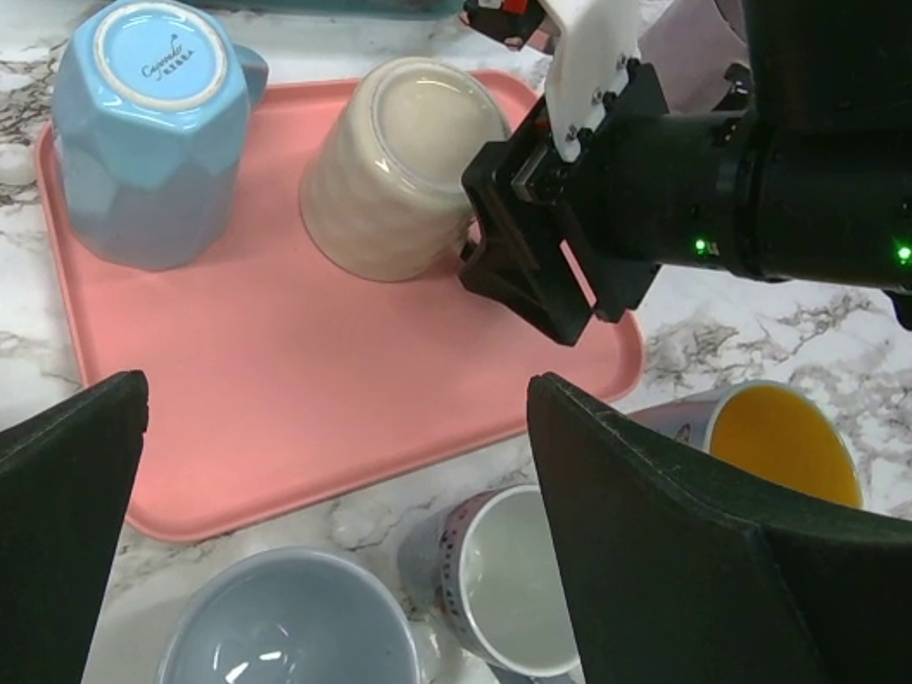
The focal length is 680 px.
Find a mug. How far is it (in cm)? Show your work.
Position in the image: (158, 94)
Opposite edges: (52, 106), (238, 157)
Size in the image = √((238 - 52)² + (157 - 106)²) = 193 px
Actual size ≈ 7.2 cm
Depth = focal length · actual size / size in the image = 680 · 7.2 / 193 = 25.4 cm
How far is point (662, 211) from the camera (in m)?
0.234
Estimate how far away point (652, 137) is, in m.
0.238
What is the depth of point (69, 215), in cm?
30.8
